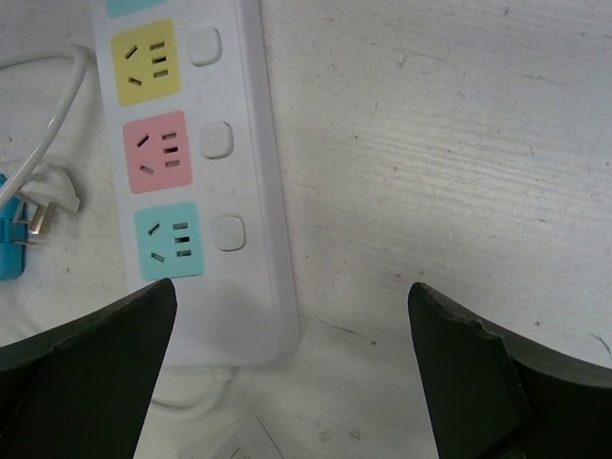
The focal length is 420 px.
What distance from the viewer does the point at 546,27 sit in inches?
6.92

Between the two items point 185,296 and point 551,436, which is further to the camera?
point 185,296

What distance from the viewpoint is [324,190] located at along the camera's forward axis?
20.4cm

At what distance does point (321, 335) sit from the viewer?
0.207 meters

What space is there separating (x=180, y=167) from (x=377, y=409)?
0.149m

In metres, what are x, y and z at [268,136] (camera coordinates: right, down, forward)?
(-0.018, -0.043, 0.197)

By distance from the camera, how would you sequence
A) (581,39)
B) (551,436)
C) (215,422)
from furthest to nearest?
(215,422) > (581,39) > (551,436)

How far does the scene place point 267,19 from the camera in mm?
210

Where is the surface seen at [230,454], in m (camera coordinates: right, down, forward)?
(-0.034, 0.102, 0.183)

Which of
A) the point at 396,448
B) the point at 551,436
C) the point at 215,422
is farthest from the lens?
the point at 215,422

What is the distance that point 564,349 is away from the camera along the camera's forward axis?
0.579 ft

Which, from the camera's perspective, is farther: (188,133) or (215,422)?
(215,422)

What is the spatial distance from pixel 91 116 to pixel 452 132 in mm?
197

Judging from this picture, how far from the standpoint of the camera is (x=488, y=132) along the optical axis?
0.601 feet

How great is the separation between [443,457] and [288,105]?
0.164m

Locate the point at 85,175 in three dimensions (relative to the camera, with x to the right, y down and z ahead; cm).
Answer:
(-12.9, -3.1, 24.4)

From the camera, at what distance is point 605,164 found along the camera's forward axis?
171 mm

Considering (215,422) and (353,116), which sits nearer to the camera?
(353,116)

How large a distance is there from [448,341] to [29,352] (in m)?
0.096

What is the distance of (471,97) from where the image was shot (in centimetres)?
18.5

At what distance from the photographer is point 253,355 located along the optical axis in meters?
0.185

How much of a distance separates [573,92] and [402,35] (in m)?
0.077

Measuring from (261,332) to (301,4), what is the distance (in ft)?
0.516
